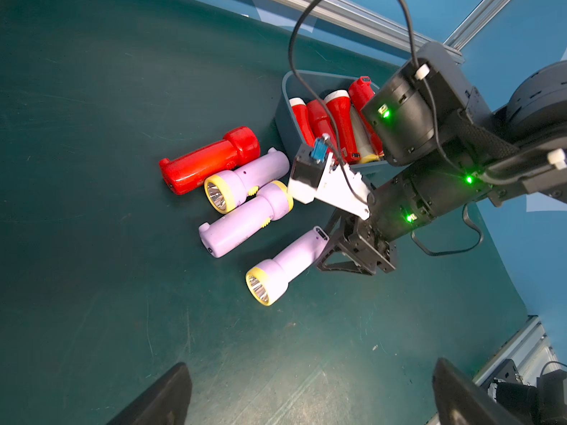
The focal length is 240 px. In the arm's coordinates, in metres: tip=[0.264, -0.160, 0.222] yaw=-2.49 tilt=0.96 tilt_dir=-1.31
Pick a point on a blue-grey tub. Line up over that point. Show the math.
Blue-grey tub: pixel (282, 117)
Where the gripper would land: (220, 337)
Gap right in the image ≈ 0.045 m
Gap up in the image ≈ 0.284 m
Image right, in the arm's axes = (cos(yaw), sin(yaw)) = (cos(-2.49), sin(-2.49)) = (-0.795, -0.606)
Image up, in the arm's axes = (-sin(yaw), cos(yaw)) = (0.606, -0.795)
Move = gap right × image right + gap up × image up = 0.045 × (-0.795, -0.606) + 0.284 × (0.606, -0.795) = (0.136, -0.253) m
Goal = tip + move = (0.264, -0.160) + (0.136, -0.253) = (0.400, -0.413) m
Length of the move = √(0.136² + (-0.253)²) = 0.287 m
Lined up before moving (within 0.02 m)? 0.287 ≥ 0.02, so no
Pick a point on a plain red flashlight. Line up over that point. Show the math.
Plain red flashlight: pixel (210, 159)
Where the gripper would land: (220, 337)
Gap right in the image ≈ -0.043 m
Gap up in the image ≈ 0.186 m
Image right, in the arm's axes = (cos(yaw), sin(yaw)) = (cos(-2.49), sin(-2.49)) = (-0.795, -0.606)
Image up, in the arm's axes = (-sin(yaw), cos(yaw)) = (0.606, -0.795)
Move = gap right × image right + gap up × image up = -0.043 × (-0.795, -0.606) + 0.186 × (0.606, -0.795) = (0.147, -0.122) m
Goal = tip + move = (0.264, -0.160) + (0.147, -0.122) = (0.411, -0.282) m
Length of the move = √(0.147² + (-0.122)²) = 0.191 m
Lined up before moving (within 0.02 m)? 0.191 ≥ 0.02, so no
